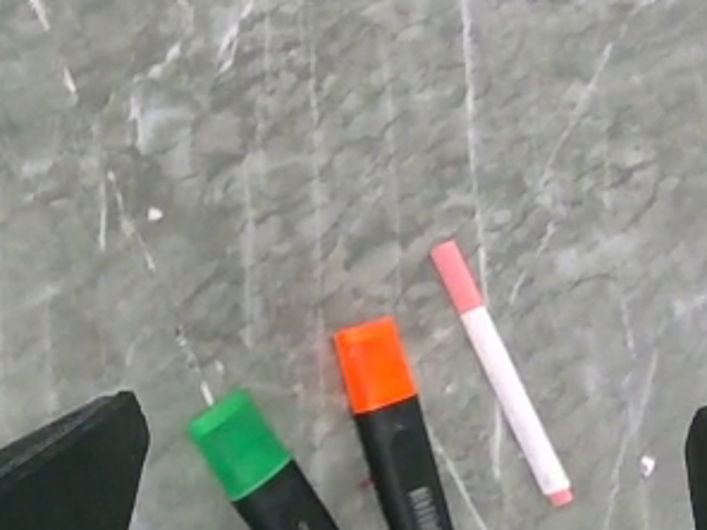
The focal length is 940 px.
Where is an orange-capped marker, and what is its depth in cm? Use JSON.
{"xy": [400, 481], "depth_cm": 35.9}
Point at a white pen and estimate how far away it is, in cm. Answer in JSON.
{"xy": [500, 373], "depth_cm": 39.5}
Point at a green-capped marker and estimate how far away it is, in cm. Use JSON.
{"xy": [290, 524], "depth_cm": 33.5}
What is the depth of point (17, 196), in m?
0.324
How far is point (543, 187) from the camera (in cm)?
43.3
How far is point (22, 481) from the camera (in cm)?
10.8
